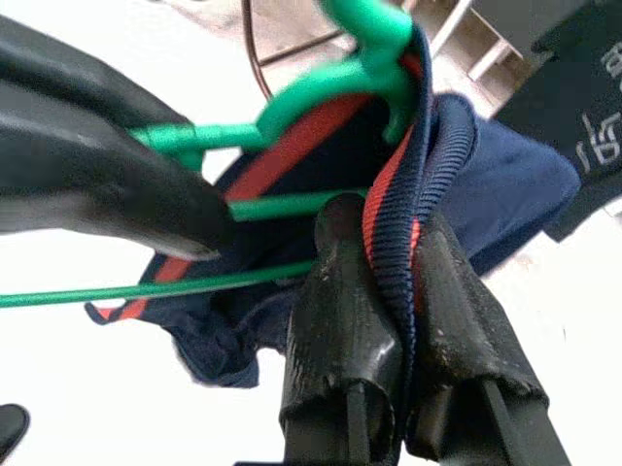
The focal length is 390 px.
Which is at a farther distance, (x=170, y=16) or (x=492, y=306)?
(x=170, y=16)

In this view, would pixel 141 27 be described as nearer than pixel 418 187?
No

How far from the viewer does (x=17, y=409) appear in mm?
584

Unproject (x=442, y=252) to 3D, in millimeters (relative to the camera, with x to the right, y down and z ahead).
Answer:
(21, 4, 64)

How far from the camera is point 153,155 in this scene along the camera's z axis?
0.08 meters

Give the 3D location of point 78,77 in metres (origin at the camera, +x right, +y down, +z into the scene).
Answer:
(-0.043, -0.027, 0.072)

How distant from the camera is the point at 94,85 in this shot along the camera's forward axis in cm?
7.4

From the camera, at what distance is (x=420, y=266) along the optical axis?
2.46 inches

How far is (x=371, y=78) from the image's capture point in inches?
2.95

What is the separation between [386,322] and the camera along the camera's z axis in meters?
0.06

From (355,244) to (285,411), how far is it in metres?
0.03

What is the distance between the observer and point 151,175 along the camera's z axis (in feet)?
0.25

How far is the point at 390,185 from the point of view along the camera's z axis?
6.6cm

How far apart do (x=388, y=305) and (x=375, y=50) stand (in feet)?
0.15
